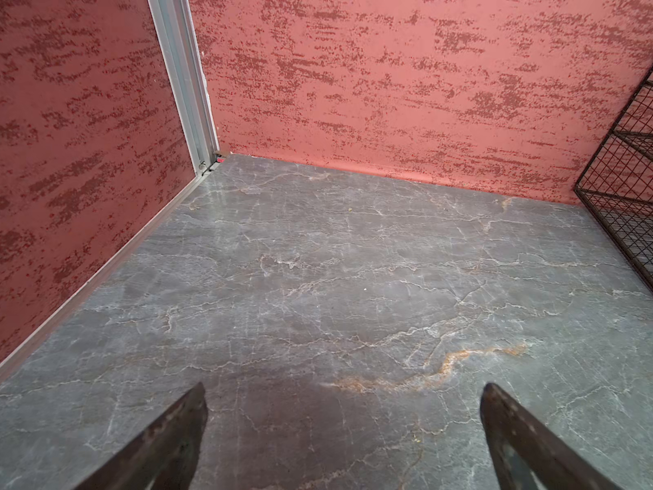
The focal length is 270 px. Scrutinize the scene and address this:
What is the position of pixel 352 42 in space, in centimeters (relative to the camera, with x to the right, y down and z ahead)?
(3.4, -24.4, 35.1)

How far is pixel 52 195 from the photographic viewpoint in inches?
10.65

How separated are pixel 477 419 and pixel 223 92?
0.479 meters

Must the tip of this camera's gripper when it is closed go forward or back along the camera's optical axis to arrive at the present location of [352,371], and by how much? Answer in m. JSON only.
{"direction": "forward", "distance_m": 0.112}

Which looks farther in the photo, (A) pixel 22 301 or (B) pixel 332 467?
(A) pixel 22 301

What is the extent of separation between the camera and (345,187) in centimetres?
39.2

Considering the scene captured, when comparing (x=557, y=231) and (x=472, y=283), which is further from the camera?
(x=557, y=231)

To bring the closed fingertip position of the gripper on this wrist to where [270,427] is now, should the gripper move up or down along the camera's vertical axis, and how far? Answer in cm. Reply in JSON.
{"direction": "down", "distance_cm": 5.9}

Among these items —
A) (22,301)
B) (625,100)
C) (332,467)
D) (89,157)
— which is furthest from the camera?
(625,100)

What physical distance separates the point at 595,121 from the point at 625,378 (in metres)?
0.317

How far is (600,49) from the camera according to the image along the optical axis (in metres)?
0.304

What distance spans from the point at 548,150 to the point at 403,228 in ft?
0.849

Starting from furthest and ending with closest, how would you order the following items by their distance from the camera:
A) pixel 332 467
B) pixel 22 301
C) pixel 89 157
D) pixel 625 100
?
1. pixel 625 100
2. pixel 89 157
3. pixel 22 301
4. pixel 332 467

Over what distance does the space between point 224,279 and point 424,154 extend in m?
0.333

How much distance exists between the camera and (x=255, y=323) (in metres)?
0.233

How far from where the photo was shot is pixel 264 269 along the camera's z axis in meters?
0.276

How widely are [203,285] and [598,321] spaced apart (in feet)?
1.216

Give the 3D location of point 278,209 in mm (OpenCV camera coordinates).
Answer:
(-58, -42, 349)

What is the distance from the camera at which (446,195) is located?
15.25 inches

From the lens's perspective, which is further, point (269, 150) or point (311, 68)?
point (269, 150)

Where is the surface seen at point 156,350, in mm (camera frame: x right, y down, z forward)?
(-126, 73, 214)

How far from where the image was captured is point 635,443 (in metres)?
0.176

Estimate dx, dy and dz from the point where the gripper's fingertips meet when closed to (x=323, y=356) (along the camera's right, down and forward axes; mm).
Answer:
(-7, 30, 120)

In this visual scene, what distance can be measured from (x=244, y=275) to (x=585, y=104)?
0.468 m

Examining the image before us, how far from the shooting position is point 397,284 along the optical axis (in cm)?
26.9

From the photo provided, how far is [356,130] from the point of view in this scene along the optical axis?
415 mm

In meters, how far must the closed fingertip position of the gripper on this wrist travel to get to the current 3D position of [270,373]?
0.125
